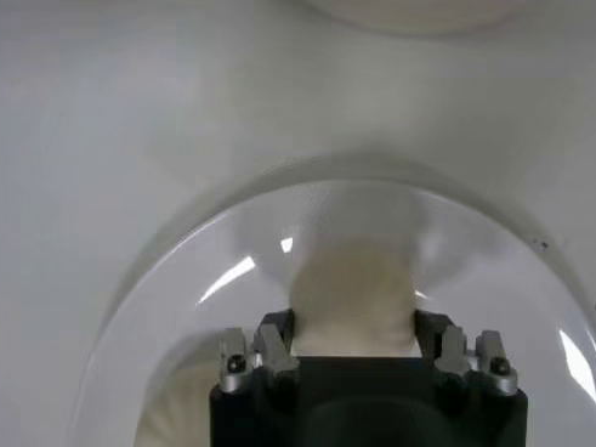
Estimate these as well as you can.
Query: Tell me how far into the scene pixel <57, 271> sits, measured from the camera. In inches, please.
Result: about 10.4 in
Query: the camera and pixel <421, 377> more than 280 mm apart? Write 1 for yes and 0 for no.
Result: 0
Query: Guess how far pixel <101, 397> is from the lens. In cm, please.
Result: about 24.3 cm
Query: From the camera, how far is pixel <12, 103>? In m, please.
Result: about 0.274 m
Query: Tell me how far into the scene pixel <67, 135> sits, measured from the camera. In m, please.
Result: about 0.270 m
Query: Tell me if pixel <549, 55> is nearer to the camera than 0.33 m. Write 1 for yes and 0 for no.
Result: 1
